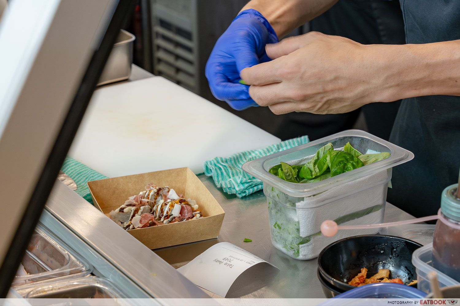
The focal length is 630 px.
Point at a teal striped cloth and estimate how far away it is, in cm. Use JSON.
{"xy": [235, 173], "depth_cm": 83.9}
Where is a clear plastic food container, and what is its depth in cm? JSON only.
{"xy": [325, 193], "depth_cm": 62.0}
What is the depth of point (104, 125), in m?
1.038
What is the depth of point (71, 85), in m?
0.411
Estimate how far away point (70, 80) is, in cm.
40.9
